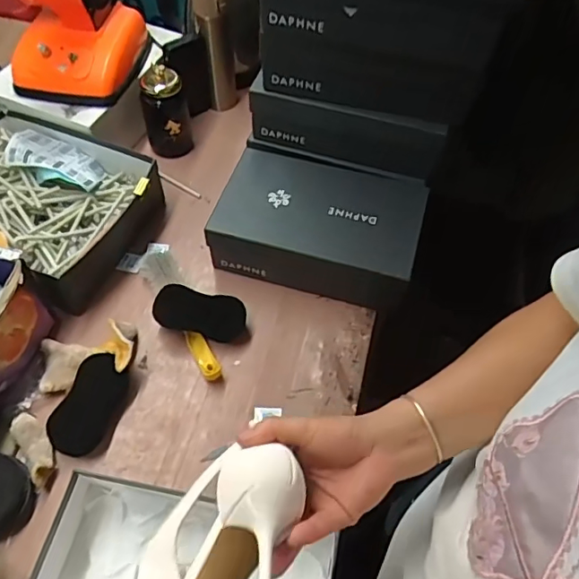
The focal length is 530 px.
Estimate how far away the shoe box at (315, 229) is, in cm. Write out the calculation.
Edges: (214, 206), (416, 250)
True span ~ 32.2 cm
Apparent span = sqrt((416 - 214)**2 + (250 - 206)**2) = 207 px
Distance from the camera = focal length * true span / apparent span = 530 * 32.2 / 207 = 82.4 cm
